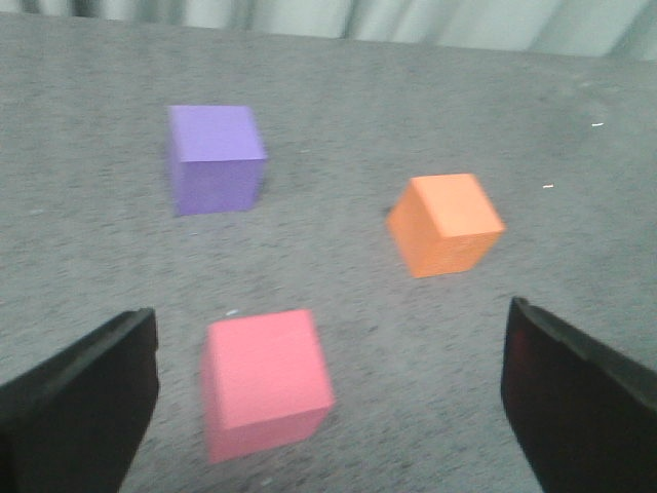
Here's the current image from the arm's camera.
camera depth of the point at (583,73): 29.9 inches
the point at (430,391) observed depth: 14.2 inches
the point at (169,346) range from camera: 13.0 inches
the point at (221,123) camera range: 15.4 inches
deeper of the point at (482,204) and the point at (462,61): The point at (462,61)
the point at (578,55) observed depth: 31.2 inches
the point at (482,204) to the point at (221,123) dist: 8.6 inches
